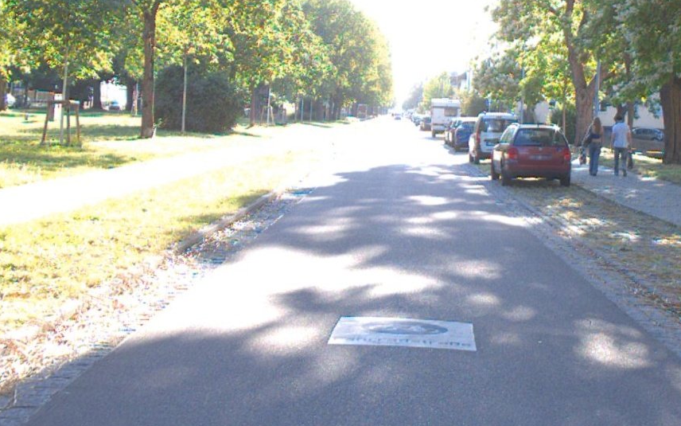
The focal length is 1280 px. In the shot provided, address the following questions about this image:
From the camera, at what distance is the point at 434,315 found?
32.6 feet

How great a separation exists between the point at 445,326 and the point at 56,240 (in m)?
5.60

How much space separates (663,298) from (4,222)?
7335 mm

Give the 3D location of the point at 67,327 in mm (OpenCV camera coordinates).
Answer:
(-1830, 723, 8850)

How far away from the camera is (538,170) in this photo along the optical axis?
31122 millimetres

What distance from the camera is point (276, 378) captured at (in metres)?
7.44

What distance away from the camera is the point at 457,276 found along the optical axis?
41.5 ft

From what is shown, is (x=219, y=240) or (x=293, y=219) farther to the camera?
(x=293, y=219)

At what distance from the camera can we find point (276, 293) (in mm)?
11075

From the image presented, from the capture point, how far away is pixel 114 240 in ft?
46.1

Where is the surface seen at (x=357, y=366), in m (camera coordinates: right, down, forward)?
(0.11, 0.86, 7.69)

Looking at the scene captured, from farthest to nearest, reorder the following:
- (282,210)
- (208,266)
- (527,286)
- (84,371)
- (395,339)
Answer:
(282,210), (208,266), (527,286), (395,339), (84,371)

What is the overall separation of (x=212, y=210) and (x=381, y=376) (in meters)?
12.0

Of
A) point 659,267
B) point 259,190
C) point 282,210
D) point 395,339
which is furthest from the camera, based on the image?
point 259,190

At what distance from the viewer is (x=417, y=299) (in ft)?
35.0

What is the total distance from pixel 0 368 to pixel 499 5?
55291 mm

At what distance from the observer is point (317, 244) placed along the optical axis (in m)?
15.4

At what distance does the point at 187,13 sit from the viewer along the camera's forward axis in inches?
1735

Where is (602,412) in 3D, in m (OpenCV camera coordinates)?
(1.38, 1.00, 6.76)

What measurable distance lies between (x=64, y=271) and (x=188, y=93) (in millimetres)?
48160

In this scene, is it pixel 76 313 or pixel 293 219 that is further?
pixel 293 219

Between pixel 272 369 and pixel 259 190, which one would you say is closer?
pixel 272 369

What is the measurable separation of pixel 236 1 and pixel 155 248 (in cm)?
2818
